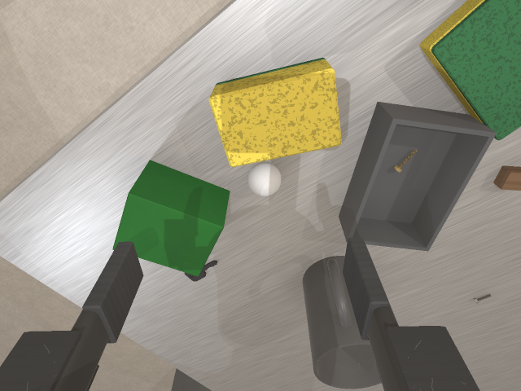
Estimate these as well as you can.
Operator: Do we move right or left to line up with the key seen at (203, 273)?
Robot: Compared with the jaws, the key seen at (203, 273) is off to the left.
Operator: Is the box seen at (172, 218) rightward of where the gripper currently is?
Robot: No
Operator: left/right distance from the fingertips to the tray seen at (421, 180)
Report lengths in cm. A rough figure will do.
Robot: In the left-right direction, the tray seen at (421, 180) is displaced from the claw by 16 centimeters to the right.
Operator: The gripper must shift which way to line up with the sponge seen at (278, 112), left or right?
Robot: To line up with the sponge seen at (278, 112), the gripper must shift right.
